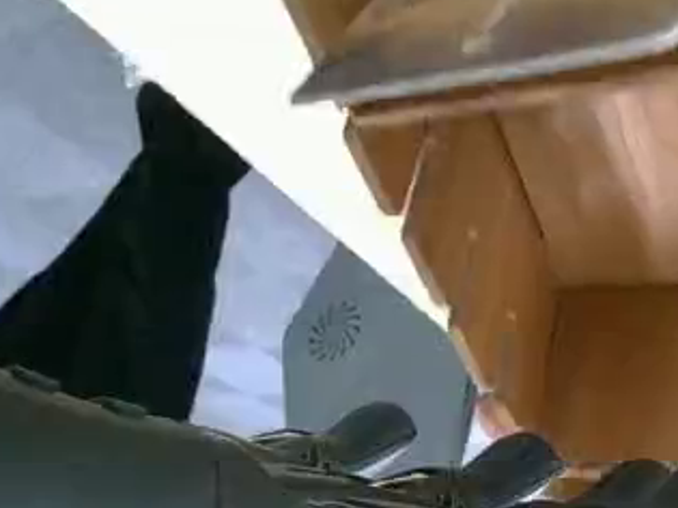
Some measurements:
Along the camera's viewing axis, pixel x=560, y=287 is 24.6 cm out.
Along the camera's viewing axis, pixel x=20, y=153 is 247.4 cm out.
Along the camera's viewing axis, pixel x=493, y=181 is 22.1 cm out.
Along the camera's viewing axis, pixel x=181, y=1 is 29.9 cm out.
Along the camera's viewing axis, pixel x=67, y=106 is 219.0 cm out.
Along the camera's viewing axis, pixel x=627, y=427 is 21.5 cm out.
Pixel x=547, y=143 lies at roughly 21.7 cm from the camera.
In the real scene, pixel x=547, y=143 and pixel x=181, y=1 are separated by 13.7 cm, point to point.
